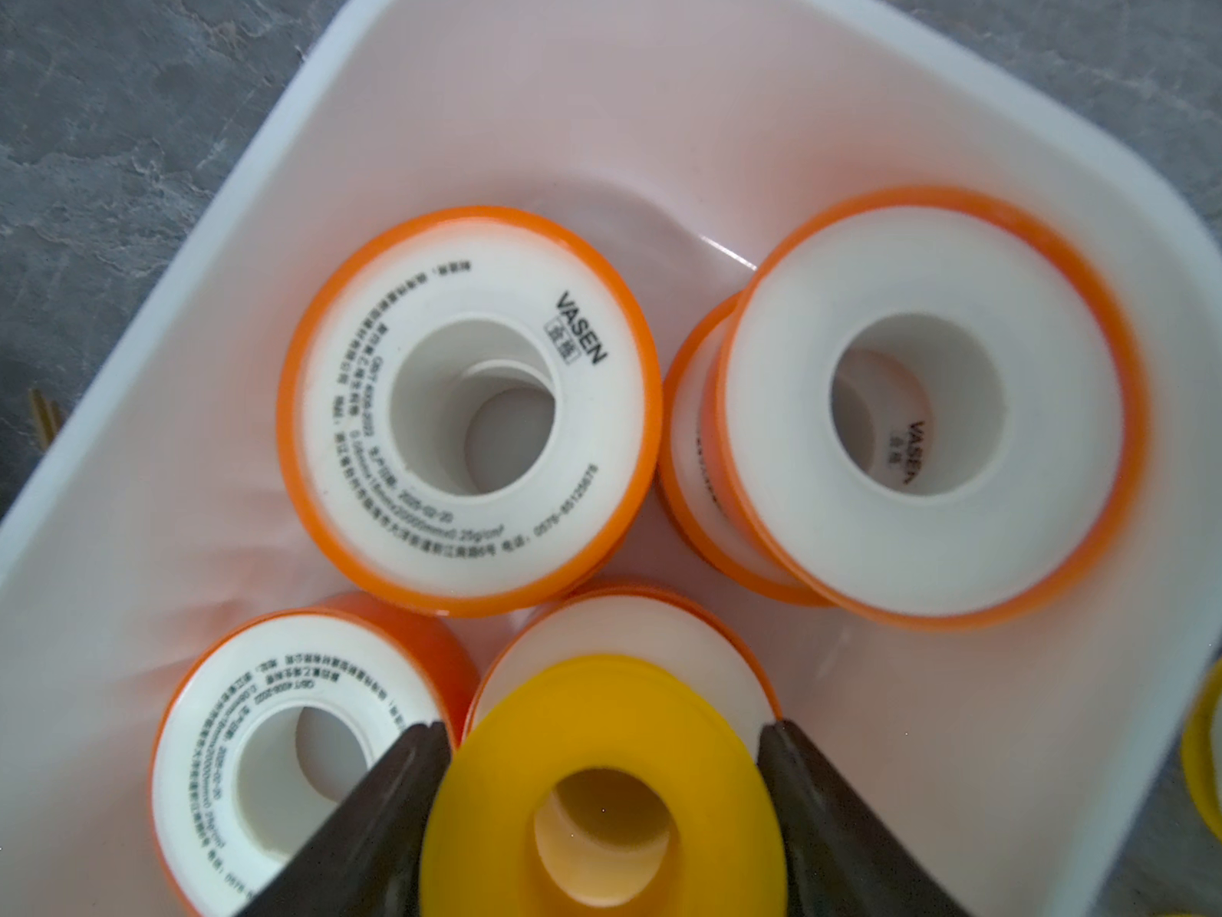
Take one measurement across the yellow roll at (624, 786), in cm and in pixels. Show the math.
Real span ~ 4.7 cm
Endpoints: (441, 786), (764, 786)
Span in pixels = 764 - 441 = 323 px
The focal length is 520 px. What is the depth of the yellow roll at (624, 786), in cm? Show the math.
Depth = focal length * real span / span in pixels = 520 * 4.7 / 323 = 7.6 cm
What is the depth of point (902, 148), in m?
0.094
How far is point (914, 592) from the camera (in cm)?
8.6
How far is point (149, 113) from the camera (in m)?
0.162
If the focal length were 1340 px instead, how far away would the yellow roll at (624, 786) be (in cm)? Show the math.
Depth = focal length * real span / span in pixels = 1340 * 4.7 / 323 = 19.5 cm
